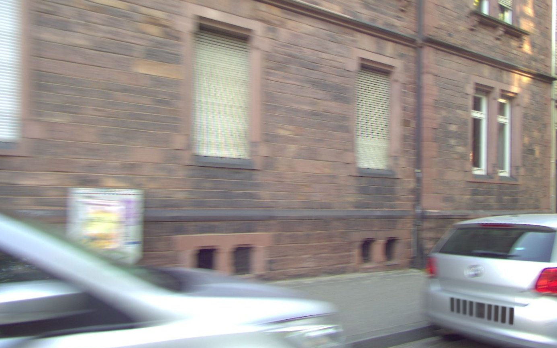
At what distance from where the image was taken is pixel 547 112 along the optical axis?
1090 centimetres

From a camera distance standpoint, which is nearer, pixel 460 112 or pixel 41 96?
pixel 41 96

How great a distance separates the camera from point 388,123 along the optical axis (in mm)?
8245

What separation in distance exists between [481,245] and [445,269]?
16.7 inches

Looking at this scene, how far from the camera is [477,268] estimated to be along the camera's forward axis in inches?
149

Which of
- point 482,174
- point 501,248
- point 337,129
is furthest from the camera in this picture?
point 482,174

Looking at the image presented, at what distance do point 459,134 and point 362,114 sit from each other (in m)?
2.56

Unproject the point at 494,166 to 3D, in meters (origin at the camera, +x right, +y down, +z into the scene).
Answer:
(5.24, -0.16, 9.59)

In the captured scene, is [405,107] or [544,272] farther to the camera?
[405,107]

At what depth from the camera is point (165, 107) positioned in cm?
581

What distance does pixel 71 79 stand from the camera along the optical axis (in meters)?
5.22

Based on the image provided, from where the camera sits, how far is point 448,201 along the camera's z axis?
864 cm

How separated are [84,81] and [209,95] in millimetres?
1823

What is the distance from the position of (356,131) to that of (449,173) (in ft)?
8.10

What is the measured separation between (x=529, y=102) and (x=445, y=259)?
8384mm

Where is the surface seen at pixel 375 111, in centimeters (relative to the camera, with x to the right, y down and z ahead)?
(199, -123, 819)

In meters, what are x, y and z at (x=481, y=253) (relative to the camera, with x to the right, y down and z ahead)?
(1.97, 0.74, 3.80)

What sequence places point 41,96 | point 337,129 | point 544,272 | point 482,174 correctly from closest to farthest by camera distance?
point 544,272, point 41,96, point 337,129, point 482,174

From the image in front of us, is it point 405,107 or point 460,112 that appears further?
point 460,112

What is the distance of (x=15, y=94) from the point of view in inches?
193

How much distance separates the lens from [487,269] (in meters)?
3.71

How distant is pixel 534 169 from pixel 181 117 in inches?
371

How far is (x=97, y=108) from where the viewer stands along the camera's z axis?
5356mm
